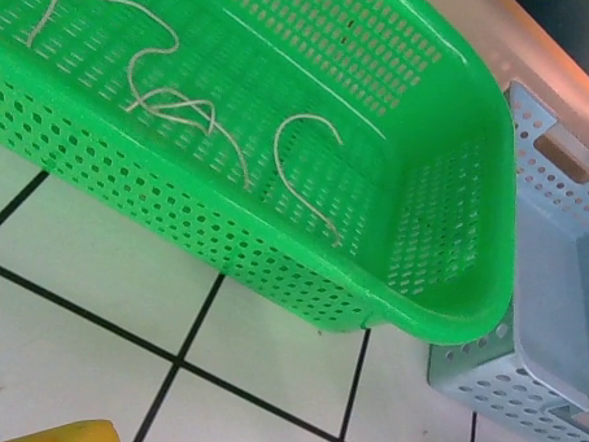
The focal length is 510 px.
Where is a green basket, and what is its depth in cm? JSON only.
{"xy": [446, 205], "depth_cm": 34.8}
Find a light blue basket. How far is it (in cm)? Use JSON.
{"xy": [562, 284], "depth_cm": 51.0}
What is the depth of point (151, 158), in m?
0.180
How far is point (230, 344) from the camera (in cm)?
26.9
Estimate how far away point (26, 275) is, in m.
0.225
